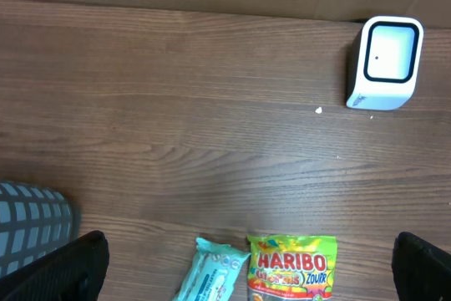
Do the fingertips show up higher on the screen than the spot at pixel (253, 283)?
yes

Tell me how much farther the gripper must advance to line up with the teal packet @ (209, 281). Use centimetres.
19.6 centimetres

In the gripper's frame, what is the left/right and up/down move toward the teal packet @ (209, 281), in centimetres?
left 5.4 centimetres and down 26.7 centimetres

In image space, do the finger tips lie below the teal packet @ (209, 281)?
no

